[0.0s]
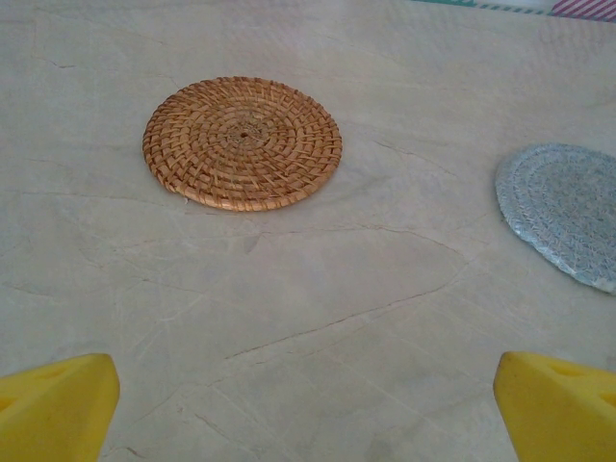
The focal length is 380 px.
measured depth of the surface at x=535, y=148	9.1 inches
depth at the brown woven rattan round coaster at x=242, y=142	8.1 inches
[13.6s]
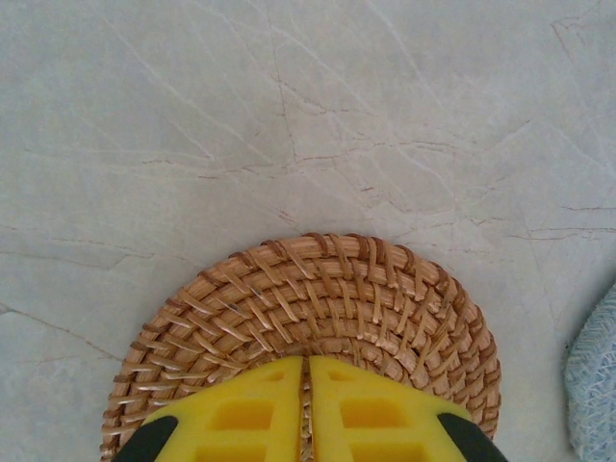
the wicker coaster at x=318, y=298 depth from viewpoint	3.5 inches
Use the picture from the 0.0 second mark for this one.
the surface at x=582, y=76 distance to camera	11.9 inches
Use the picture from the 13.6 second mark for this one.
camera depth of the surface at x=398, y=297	3.6 inches
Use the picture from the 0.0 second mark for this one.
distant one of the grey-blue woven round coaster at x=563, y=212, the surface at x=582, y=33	the surface at x=582, y=33
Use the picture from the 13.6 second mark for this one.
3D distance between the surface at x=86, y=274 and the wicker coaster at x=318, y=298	2.0 inches
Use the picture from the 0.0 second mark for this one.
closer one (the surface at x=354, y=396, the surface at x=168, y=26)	the surface at x=354, y=396
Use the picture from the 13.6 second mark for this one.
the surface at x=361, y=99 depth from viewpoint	3.3 inches
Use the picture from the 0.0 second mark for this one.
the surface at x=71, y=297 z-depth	5.8 inches
